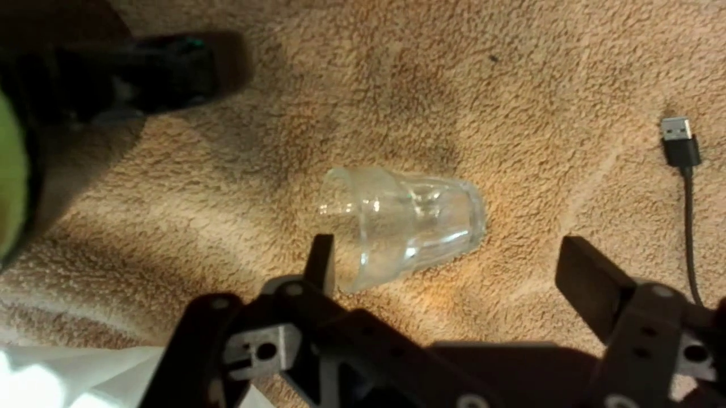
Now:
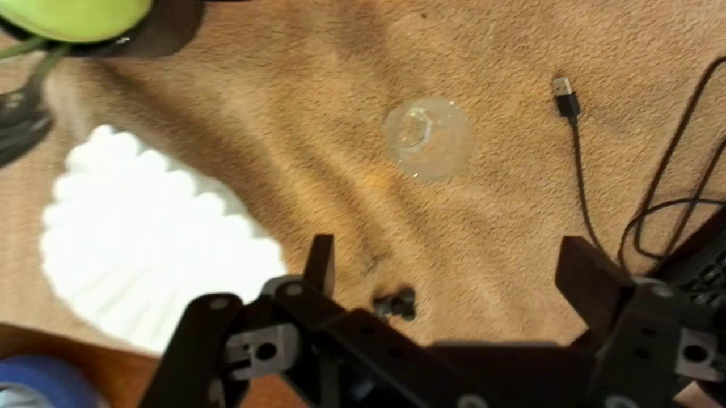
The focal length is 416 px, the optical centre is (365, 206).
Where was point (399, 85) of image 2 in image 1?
[454, 159]
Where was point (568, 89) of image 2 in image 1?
[687, 133]
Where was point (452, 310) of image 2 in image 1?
out of view
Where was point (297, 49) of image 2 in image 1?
[306, 136]
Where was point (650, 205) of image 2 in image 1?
out of view
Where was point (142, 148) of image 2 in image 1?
[75, 392]
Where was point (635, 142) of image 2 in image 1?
out of view
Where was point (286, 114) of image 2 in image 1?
[299, 231]
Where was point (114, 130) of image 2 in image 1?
[19, 359]
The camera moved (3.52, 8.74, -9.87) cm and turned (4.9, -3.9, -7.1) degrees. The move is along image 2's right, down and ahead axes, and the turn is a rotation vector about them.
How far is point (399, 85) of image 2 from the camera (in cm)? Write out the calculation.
Match in image 1: (454, 159)
Lens distortion: small
With the camera's turn undone = (454, 159) rotated by (-4.9, 3.9, 7.1) degrees = (487, 207)
Shift in y = 207 − 85 = 122 px
Pixels from centre = 207 − 206 = 1 px
Depth = (focal length × move down − pixels from centre × move ahead) / shift = (416 × 8.74 − 1 × (-9.87)) / 122 = (3635.84 − (-9.87)) / 122 = 3645.71 / 122 = 29.9 cm
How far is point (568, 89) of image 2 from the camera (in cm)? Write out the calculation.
Match in image 1: (687, 133)
Lens distortion: small
With the camera's turn undone = (687, 133) rotated by (-4.9, 3.9, 7.1) degrees = (737, 210)
Shift in x = 737 − 568 = 169 px
Pixels from centre = 737 − 365 = 372 px
Depth = (focal length × move right − pixels from centre × move ahead) / shift = (416 × 3.52 − 372 × (-9.87)) / 169 = (1464.32 − (-3671.64)) / 169 = 5135.96 / 169 = 30.4 cm
